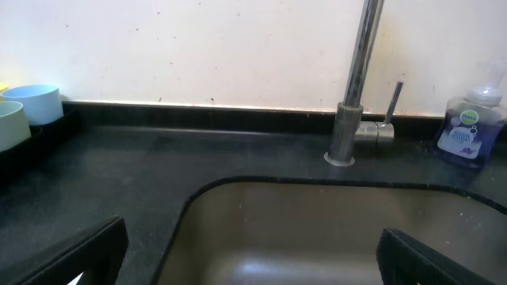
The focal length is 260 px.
How much more must the gripper move forward for its fingers to be level with the faucet? Tell me briefly.
Roughly 10.9 inches.

Exercise: find the lateral displacement from the fingertips to the white cup located at (14, 129). Tell me briefly.
13.2 inches left, more or less.

Which side of the fingers is the faucet on, and how far over? Tell me briefly.
Around 5.6 inches right.

How far ahead along the tool axis is the white cup located at (14, 129) from the TCP? Tell me briefly.
About 9.8 inches along the axis.

